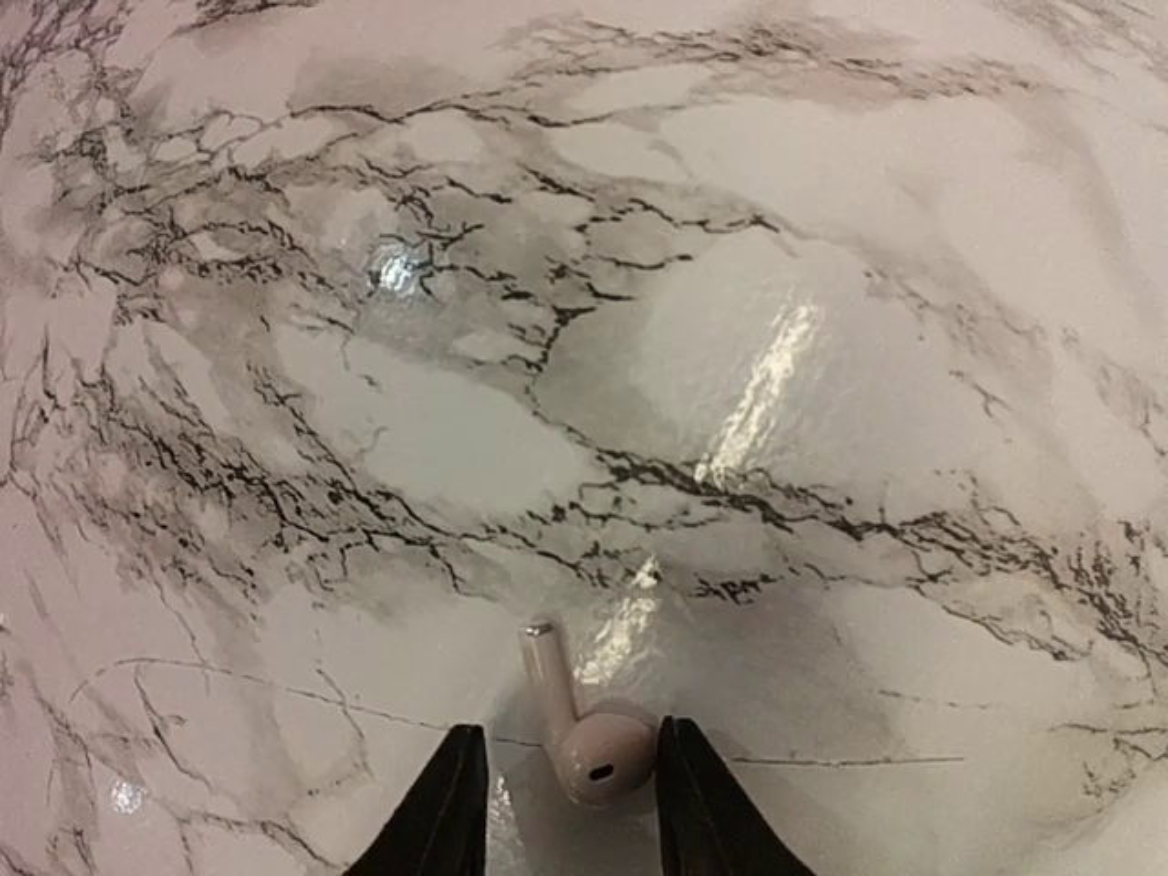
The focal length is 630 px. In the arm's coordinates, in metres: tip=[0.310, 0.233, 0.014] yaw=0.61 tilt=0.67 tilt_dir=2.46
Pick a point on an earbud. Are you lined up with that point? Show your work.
Earbud: at (603, 752)
Going straight down, the gripper lands at: (579, 748)
Gap right in the image ≈ 0.004 m
Gap up in the image ≈ 0.000 m
Image right, in the arm's axes = (cos(yaw), sin(yaw)) = (cos(0.61), sin(0.61)) = (0.820, 0.573)
Image up, in the arm's axes = (-sin(yaw), cos(yaw)) = (-0.573, 0.820)
Move = gap right × image right + gap up × image up = 0.004 × (0.820, 0.573) + 0.000 × (-0.573, 0.820) = (0.003, 0.002) m
Target = tip + move = (0.310, 0.233) + (0.003, 0.002) = (0.313, 0.235) m
Distance to move = √(0.003² + 0.002²) = 0.004 m
Lined up (within 0.02 m)? 0.004 < 0.02, so yes
